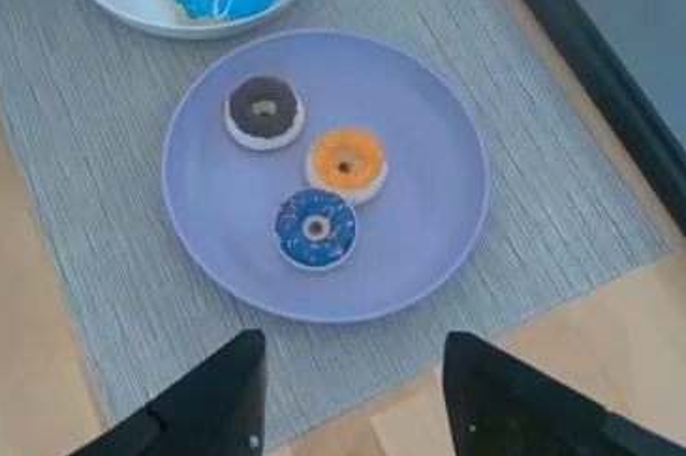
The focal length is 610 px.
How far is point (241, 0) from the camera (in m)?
0.401
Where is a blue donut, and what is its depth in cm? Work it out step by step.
Location: (318, 218)
Edge pixels: (275, 228), (356, 228)
Apparent span = 356 - 275 = 81 px
Physical span ≈ 4.7 cm
Depth = focal length · physical span / apparent span = 610 · 4.7 / 81 = 35.4 cm
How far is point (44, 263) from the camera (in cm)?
36.9
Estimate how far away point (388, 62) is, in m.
0.407
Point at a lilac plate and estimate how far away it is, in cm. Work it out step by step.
Location: (363, 87)
Edge pixels: (162, 176), (487, 176)
Apparent span = 487 - 162 = 325 px
Physical span ≈ 19.8 cm
Depth = focal length · physical span / apparent span = 610 · 19.8 / 325 = 37.2 cm
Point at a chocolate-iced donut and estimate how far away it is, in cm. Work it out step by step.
Location: (264, 107)
Edge pixels: (226, 113), (303, 113)
Apparent span = 303 - 226 = 77 px
Physical span ≈ 4.8 cm
Depth = focal length · physical span / apparent span = 610 · 4.8 / 77 = 38.0 cm
